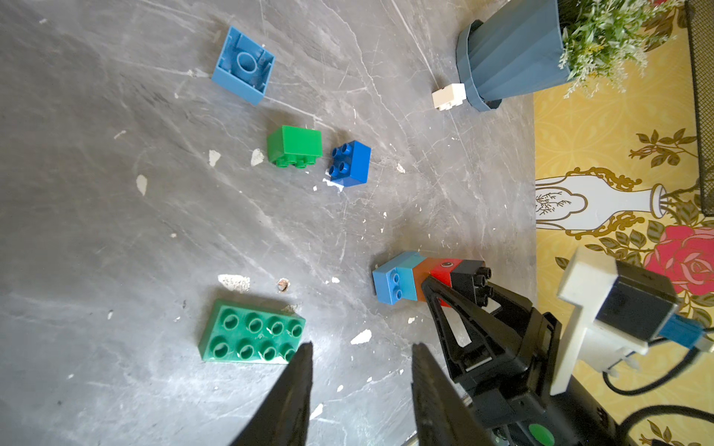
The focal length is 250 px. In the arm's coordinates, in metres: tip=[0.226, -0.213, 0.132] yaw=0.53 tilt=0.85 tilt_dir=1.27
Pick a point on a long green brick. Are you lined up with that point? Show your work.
Long green brick: pixel (251, 334)
Spot straight below the gripper: (253, 296)
Error right in the picture ≈ -0.006 m
Error up in the picture ≈ -0.020 m
Picture right, in the arm's axes = (cos(yaw), sin(yaw)) = (cos(0.53), sin(0.53)) = (0.863, 0.506)
Picture up, in the arm's axes = (-sin(yaw), cos(yaw)) = (-0.506, 0.863)
Move = error right × picture right + error up × picture up = -0.006 × (0.863, 0.506) + (-0.020) × (-0.506, 0.863) = (0.005, -0.020) m
Target = tip + move = (0.226, -0.213) + (0.005, -0.020) = (0.231, -0.233) m
Distance to move = √(0.005² + (-0.020)²) = 0.021 m
Lined up (within 0.02 m)? 0.021 ≥ 0.02, so no
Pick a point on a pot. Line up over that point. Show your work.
Pot: pixel (510, 57)
Spot straight below the gripper: (253, 296)
Error right in the picture ≈ 0.311 m
Error up in the picture ≈ 0.271 m
Picture right, in the arm's axes = (cos(yaw), sin(yaw)) = (cos(0.53), sin(0.53)) = (0.863, 0.506)
Picture up, in the arm's axes = (-sin(yaw), cos(yaw)) = (-0.506, 0.863)
Move = error right × picture right + error up × picture up = 0.311 × (0.863, 0.506) + 0.271 × (-0.506, 0.863) = (0.131, 0.391) m
Target = tip + move = (0.226, -0.213) + (0.131, 0.391) = (0.357, 0.178) m
Distance to move = √(0.131² + 0.391²) = 0.412 m
Lined up before moving (within 0.02 m)? 0.412 ≥ 0.02, so no
